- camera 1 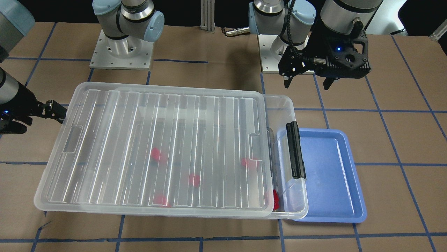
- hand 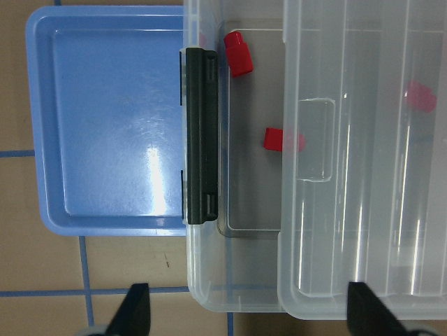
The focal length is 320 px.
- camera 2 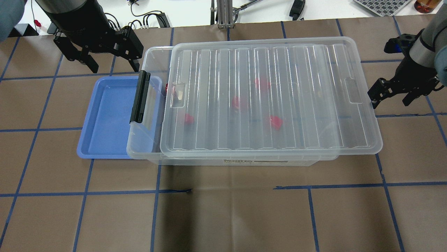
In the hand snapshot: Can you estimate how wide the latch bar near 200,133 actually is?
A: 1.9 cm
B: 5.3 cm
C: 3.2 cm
C

